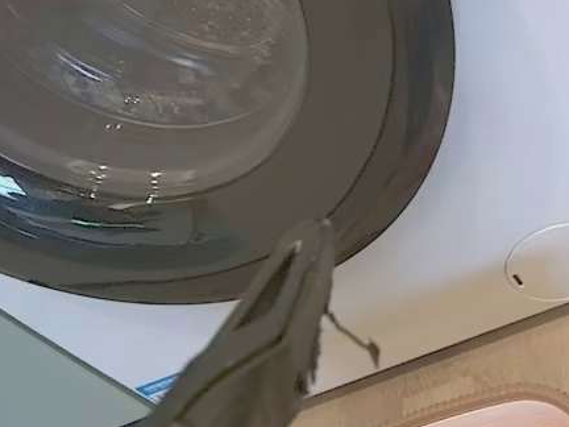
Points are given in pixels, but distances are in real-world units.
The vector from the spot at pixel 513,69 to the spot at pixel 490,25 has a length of 4.0 cm.
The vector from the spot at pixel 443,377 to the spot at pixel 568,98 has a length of 36.4 cm.
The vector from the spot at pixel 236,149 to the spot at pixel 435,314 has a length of 27.1 cm.
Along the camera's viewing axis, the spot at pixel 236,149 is 52.5 cm out.
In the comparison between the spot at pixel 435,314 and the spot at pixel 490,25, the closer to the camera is the spot at pixel 490,25.
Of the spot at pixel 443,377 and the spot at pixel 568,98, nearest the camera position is the spot at pixel 568,98.
